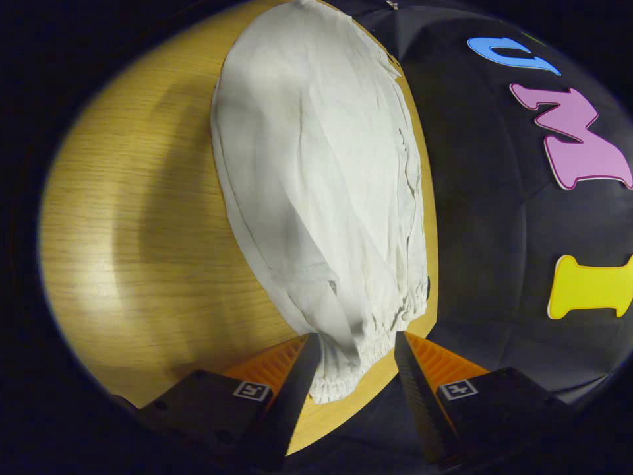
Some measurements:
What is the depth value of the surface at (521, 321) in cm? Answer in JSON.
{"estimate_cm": 28.6}
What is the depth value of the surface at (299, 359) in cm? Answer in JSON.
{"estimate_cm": 9.2}
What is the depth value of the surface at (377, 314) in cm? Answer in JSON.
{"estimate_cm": 17.3}
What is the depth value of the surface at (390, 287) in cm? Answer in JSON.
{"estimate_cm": 19.1}
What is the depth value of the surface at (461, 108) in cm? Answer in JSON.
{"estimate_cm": 37.8}
